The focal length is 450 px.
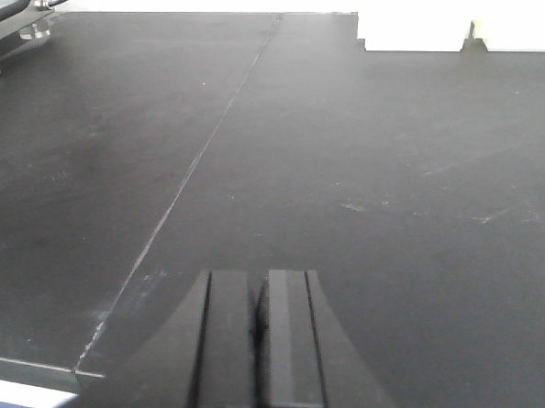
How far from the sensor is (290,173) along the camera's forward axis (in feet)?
1.332

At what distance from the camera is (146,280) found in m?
0.310

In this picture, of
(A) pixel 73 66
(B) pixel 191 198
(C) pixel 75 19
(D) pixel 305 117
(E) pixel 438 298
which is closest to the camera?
(E) pixel 438 298

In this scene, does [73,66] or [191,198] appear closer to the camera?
[191,198]

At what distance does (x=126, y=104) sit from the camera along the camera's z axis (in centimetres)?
54.8

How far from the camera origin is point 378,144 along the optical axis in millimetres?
438

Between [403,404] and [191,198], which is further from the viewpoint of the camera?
[191,198]

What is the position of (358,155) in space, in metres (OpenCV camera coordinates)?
(0.080, -0.046, 0.424)

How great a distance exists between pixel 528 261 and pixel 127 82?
0.510 m

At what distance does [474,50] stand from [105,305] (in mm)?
567

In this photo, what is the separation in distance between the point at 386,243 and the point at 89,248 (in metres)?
0.219

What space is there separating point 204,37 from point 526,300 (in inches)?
25.45

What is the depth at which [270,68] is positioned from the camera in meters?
0.619

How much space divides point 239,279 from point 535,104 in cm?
49.1

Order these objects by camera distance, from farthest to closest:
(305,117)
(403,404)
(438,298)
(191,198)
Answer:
(305,117)
(191,198)
(438,298)
(403,404)

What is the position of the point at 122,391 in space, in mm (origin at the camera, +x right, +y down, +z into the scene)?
(-23, 29, 71)

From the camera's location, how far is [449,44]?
0.617 m

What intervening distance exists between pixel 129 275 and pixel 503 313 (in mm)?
239

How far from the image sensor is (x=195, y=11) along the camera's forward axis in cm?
87.0

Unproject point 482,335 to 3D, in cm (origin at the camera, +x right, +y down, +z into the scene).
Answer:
(11.8, 7.4, 26.3)

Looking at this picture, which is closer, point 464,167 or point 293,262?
point 293,262

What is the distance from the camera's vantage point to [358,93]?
20.97 inches

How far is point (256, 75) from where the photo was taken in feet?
1.967
